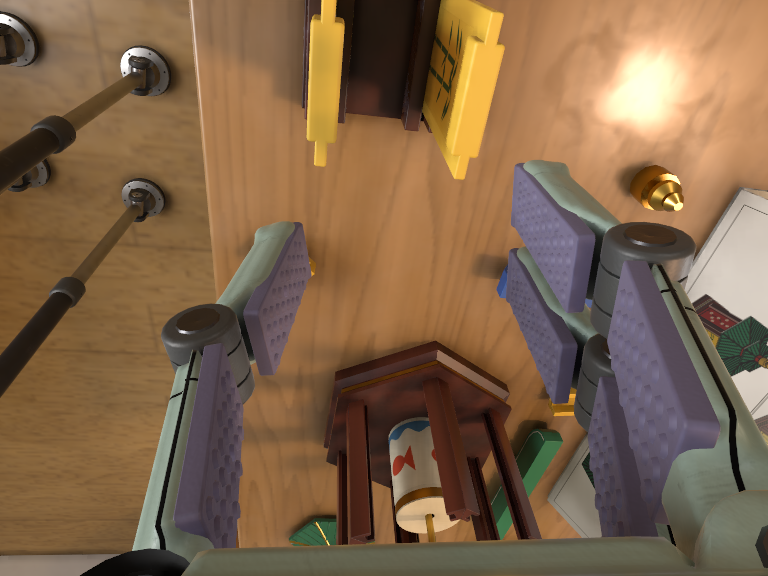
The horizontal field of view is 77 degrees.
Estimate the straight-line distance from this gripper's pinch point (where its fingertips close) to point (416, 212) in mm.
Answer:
232

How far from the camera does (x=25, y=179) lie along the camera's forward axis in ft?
3.558

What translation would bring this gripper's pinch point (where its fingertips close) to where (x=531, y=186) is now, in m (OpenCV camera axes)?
(0.030, -0.020, -0.012)

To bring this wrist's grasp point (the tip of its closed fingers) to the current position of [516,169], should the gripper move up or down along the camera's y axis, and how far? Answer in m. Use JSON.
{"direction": "up", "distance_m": 0.027}

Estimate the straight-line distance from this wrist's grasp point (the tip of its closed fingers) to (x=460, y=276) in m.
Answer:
0.269

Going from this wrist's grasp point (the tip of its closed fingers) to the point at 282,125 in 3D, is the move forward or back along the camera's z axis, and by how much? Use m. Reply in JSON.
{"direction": "forward", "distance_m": 0.181}

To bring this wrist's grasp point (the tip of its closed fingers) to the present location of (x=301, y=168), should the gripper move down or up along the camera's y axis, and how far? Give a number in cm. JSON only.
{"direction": "up", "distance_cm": 7.7}

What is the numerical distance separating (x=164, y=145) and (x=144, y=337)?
61.4 centimetres

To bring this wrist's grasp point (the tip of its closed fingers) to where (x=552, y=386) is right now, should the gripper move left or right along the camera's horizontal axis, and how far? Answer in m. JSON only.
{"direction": "right", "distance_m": 0.033}

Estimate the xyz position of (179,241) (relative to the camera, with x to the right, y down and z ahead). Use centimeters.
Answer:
(-53.3, -12.1, 125.0)

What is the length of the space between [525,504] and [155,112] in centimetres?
107.5

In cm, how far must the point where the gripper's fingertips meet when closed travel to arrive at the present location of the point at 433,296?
27.5

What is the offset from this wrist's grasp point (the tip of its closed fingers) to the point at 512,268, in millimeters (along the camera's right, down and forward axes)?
(31, -1, 11)

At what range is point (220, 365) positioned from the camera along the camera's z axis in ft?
0.285

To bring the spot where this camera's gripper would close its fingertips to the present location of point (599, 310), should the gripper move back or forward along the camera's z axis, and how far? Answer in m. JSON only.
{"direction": "back", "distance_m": 0.038}

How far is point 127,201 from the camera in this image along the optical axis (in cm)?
115.1

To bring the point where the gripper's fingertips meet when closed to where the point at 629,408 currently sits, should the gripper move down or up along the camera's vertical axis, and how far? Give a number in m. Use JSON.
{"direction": "down", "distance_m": 0.023}

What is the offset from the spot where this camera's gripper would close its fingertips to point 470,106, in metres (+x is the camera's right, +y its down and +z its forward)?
(0.027, -0.067, 0.060)

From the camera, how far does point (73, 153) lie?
109.8cm

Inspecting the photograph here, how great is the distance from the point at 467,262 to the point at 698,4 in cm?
21.6
